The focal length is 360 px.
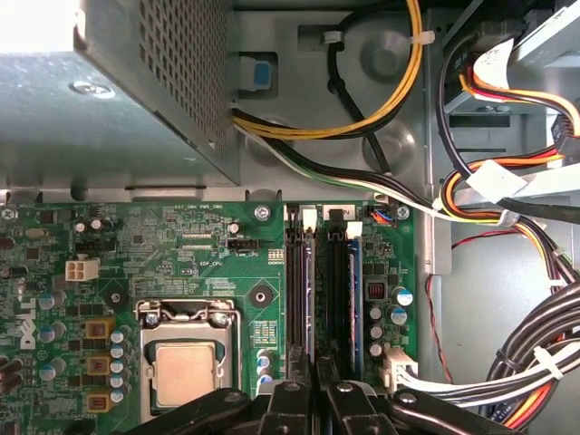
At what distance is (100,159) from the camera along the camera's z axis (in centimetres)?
11.8

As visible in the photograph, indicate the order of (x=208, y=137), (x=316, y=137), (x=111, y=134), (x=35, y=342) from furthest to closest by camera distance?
(x=35, y=342) > (x=316, y=137) > (x=208, y=137) > (x=111, y=134)

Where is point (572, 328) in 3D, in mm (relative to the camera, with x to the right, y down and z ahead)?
(105, 39, 132)

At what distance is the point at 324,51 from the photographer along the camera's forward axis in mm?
200

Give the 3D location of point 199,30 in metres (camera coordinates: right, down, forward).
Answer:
(-0.027, -0.059, 0.110)

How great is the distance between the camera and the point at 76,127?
0.081m

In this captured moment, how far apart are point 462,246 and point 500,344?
6.1 centimetres

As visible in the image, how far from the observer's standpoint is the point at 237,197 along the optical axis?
7.68 inches

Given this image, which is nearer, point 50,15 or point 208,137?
point 50,15

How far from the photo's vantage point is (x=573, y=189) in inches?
3.89

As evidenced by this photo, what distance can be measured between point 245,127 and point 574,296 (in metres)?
0.153

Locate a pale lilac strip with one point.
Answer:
(310, 290)

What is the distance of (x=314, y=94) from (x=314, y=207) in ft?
0.230

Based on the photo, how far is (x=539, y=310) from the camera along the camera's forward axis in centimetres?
13.9

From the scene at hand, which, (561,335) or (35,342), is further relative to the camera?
(35,342)

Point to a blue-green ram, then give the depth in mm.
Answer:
(355, 300), 165 mm

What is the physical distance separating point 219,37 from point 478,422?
0.153 m

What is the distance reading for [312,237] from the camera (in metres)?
0.168

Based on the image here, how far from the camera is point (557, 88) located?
15.8 centimetres
